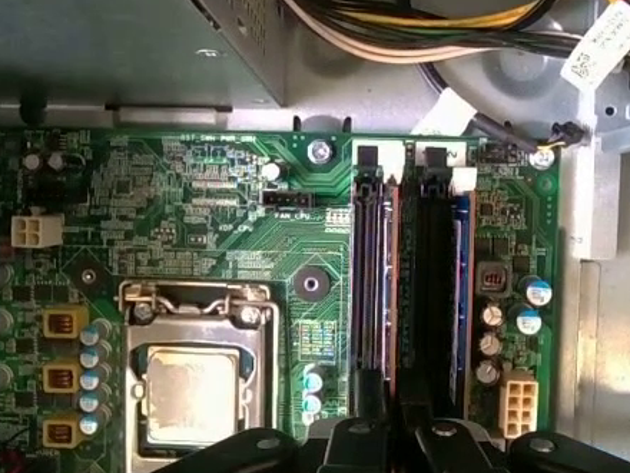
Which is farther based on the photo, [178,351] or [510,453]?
[178,351]

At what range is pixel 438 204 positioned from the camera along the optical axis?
0.165m

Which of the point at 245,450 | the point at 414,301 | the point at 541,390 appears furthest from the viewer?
the point at 541,390

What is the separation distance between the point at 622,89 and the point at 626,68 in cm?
1.5

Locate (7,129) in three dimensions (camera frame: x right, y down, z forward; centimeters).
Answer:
(-10.2, -3.6, 19.2)

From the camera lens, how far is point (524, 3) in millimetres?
185

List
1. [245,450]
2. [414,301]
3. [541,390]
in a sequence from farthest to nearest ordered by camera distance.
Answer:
[541,390] → [414,301] → [245,450]

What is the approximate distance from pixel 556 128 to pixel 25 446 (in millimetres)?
208

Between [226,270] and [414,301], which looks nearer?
[414,301]

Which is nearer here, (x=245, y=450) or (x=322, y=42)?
(x=245, y=450)

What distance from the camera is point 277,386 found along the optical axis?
0.616 feet

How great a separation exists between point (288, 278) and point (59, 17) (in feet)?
0.360

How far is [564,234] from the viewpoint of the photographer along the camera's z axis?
0.620 feet

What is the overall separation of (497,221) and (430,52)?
5.9cm

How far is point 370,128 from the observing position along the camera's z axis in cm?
19.1

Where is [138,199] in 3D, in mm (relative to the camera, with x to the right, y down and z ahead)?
(-58, -12, 190)

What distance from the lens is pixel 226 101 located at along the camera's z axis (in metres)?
0.181

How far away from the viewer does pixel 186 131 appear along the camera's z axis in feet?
0.615

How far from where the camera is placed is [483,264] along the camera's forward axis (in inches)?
6.93

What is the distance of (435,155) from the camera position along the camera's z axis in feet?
0.551

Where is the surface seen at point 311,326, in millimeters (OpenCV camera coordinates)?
(-1, 29, 189)

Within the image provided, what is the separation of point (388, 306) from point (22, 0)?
0.370 ft

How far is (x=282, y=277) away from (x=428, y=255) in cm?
5.0
